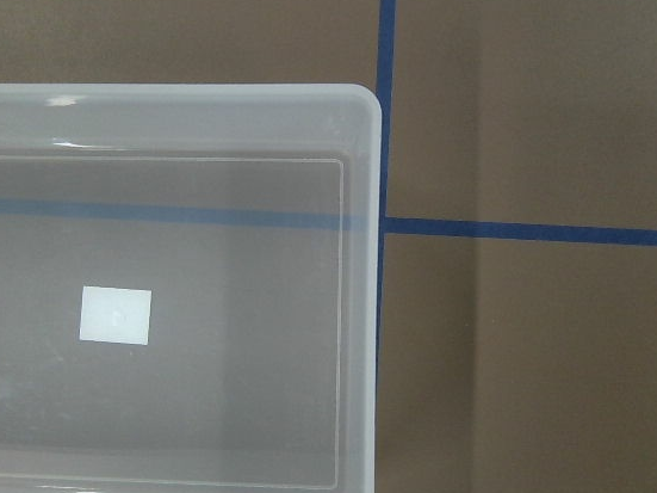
- I need the actual distance from the spot at (212, 37) to the spot at (35, 229), not the on-screen one. Tell me briefly.
- Best guess: 17.0 cm.
- Where along the depth axis is the spot at (485, 143), counting from the camera? Tell me briefly.
- That's 35.4 cm.
- What's the depth of the spot at (35, 229) in this frame? Tell me briefly.
- It's about 35.6 cm away.
